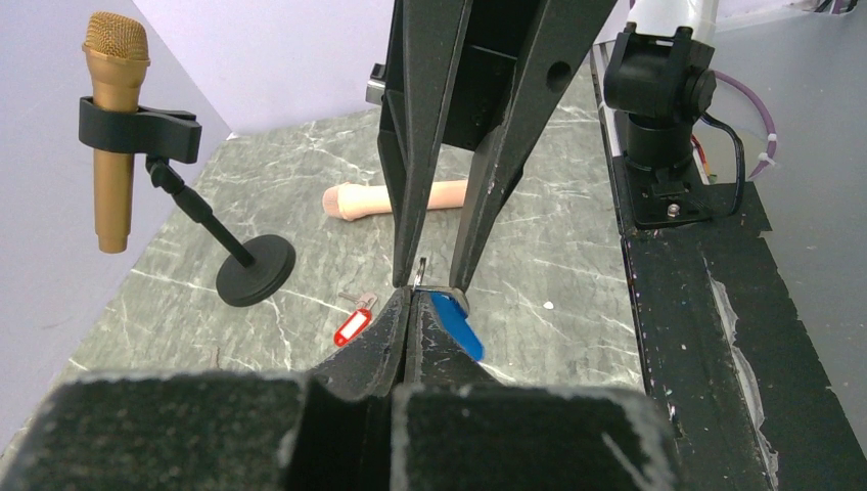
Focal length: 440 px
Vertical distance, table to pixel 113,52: 29 cm
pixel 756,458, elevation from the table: 0 cm
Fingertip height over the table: 25 cm
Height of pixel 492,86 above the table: 28 cm
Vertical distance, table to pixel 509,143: 28 cm
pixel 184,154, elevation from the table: 19 cm
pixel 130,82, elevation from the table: 26 cm
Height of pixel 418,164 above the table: 28 cm
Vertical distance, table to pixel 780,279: 0 cm
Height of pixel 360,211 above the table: 2 cm
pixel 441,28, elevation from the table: 31 cm
